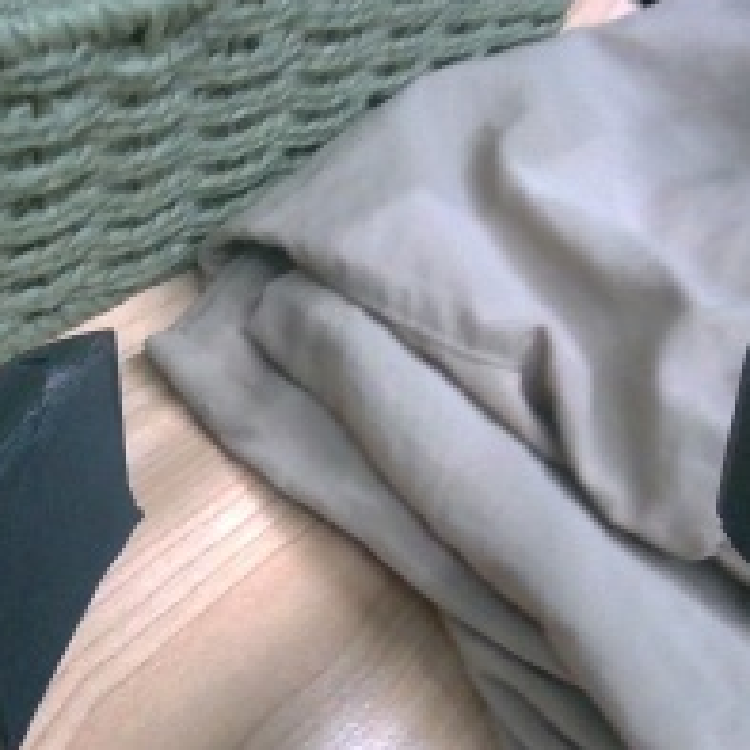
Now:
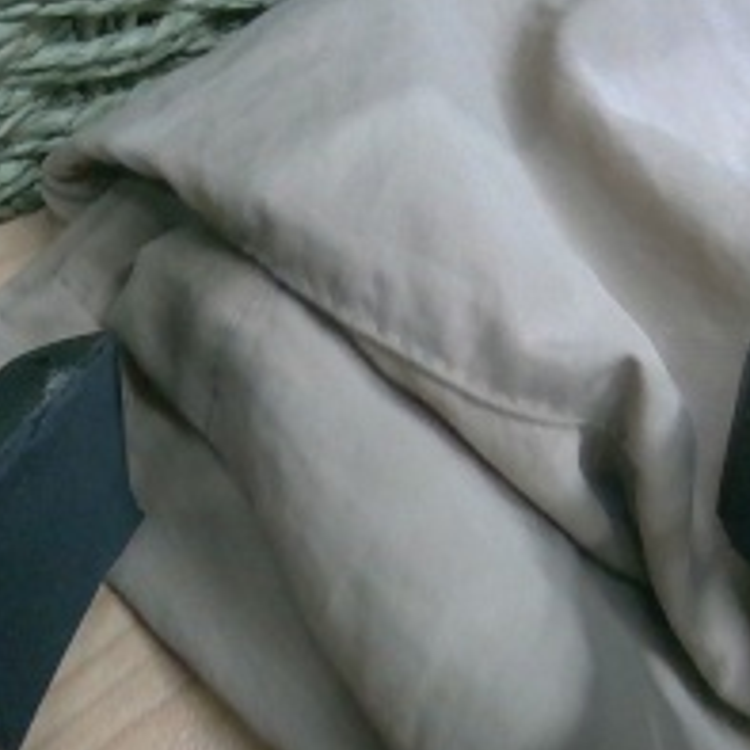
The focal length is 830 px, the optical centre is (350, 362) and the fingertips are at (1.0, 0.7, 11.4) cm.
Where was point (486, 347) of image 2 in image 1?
[462, 324]
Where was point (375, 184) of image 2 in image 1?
[397, 241]
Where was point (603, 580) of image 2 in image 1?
[536, 458]
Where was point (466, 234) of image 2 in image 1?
[448, 265]
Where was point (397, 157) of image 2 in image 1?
[407, 226]
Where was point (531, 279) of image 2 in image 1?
[485, 288]
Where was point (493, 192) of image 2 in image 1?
[462, 242]
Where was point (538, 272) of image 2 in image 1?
[489, 284]
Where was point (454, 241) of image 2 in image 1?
[442, 269]
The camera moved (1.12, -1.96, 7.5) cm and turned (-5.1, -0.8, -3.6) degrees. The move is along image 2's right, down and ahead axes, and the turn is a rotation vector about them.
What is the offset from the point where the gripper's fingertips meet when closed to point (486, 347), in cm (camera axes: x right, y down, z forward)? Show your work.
Match in image 1: (462, 324)
Lens distortion: small
Without the rotation = (462, 324) rotated by (5.1, 0.8, 3.6) degrees = (479, 257)
Parallax in y = 257 - 347 = -90 px
Pixels from centre = 257 - 362 = -105 px
Depth = (focal length * move down - pixels from centre * move ahead) / parallax = (830 * (-1.96) - (-105) * 7.5) / (-90) = (-1626.8 - (-787.5)) / (-90) = -839.3 / (-90) = 9.3 cm
Right of the camera = (x - centre x) * depth / focal length = (486 - 350) * 9.3 / 830 = 1.5 cm
Down from the camera = (y - centre y) * depth / focal length = (347 - 362) * 9.3 / 830 = -0.2 cm
From the fingertips = (right, down, depth) - fingertips = (1.5, -0.2, 9.3) - (1.0, 0.7, 11.4) = (0.5, -0.9, -2.1) cm
Between the fingers? maybe
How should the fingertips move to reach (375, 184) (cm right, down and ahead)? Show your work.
Match in image 1: (397, 241)
Lens distortion: small
Without the rotation = (397, 241) rotated by (5.1, 0.8, 3.6) degrees = (420, 168)
Parallax in x = 420 - 375 = 45 px
Pixels from centre = 420 - 350 = 70 px
Depth = (focal length * move right - pixels from centre * move ahead) / parallax = (830 * 1.12 - 70 * 7.5) / 45 = (929.6 - 525) / 45 = 404.6 / 45 = 9.0 cm
Right of the camera = (x - centre x) * depth / focal length = (375 - 350) * 9.0 / 830 = 0.3 cm
Down from the camera = (y - centre y) * depth / focal length = (184 - 362) * 9.0 / 830 = -1.9 cm
From the fingertips = (right, down, depth) - fingertips = (0.3, -1.9, 9.0) - (1.0, 0.7, 11.4) = (-0.7, -2.6, -2.4) cm
Between the fingers? no
